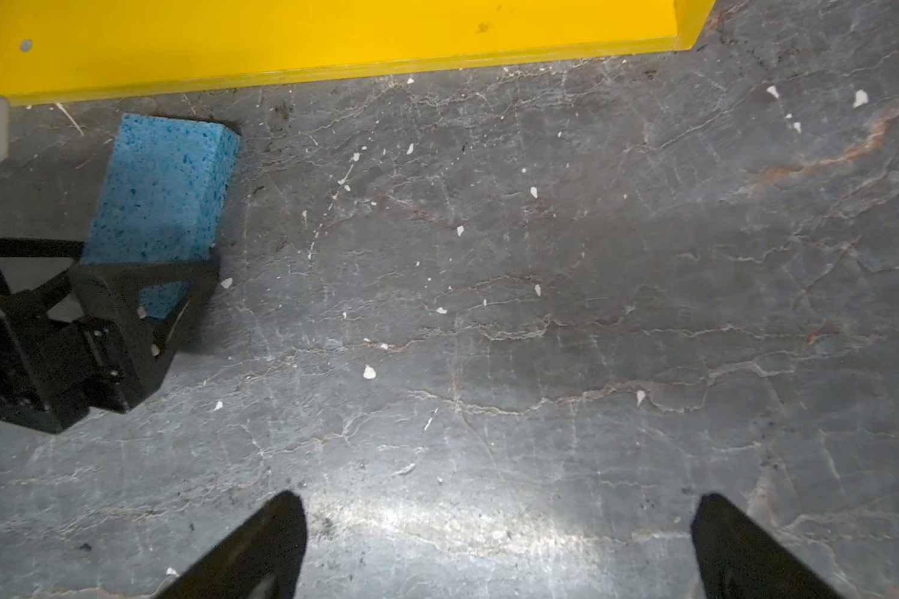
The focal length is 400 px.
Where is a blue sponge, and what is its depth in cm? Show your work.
Pixel: (170, 160)
Edges: (104, 181), (220, 212)
Apparent size = √((220 - 104)² + (212 - 181)²) = 120 px
True size ≈ 7.6 cm
Distance = focal length × true size / apparent size = 400 × 7.6 / 120 = 25.3 cm
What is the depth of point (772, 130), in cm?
23.6
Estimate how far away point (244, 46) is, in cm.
26.9
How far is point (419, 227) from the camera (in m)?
0.251
